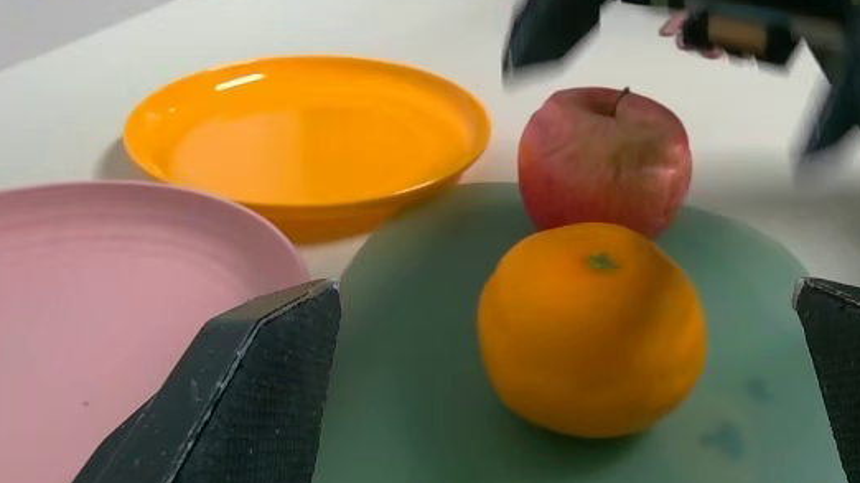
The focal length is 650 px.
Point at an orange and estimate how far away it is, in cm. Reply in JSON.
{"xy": [588, 330], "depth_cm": 18.9}
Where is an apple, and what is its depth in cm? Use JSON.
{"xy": [607, 157], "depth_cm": 26.3}
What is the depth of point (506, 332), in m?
0.198
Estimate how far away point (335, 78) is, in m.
0.450
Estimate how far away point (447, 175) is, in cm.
33.3
